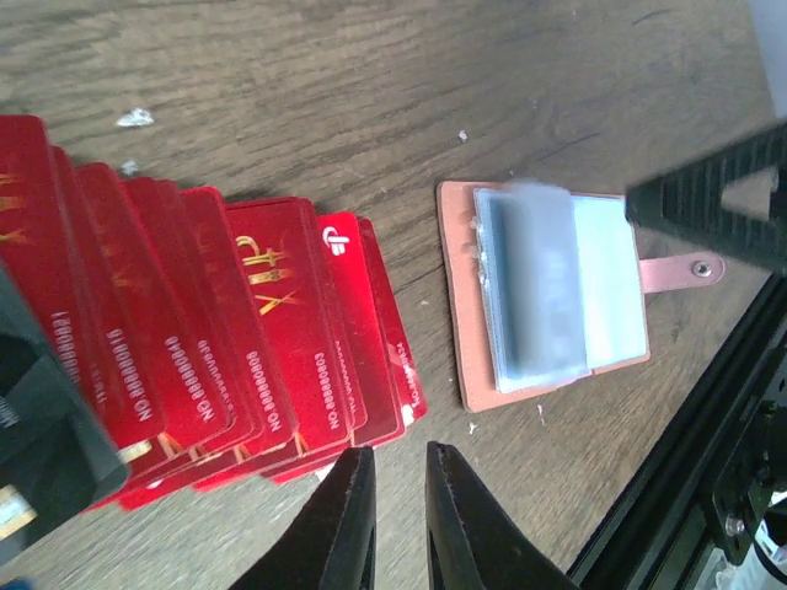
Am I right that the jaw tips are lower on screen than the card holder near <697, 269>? yes
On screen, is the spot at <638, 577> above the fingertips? no
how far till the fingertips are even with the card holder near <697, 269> 21.4 centimetres
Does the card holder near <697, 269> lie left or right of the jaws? right
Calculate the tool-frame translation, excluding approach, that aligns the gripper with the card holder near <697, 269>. 19.1 centimetres right and 4.0 centimetres down
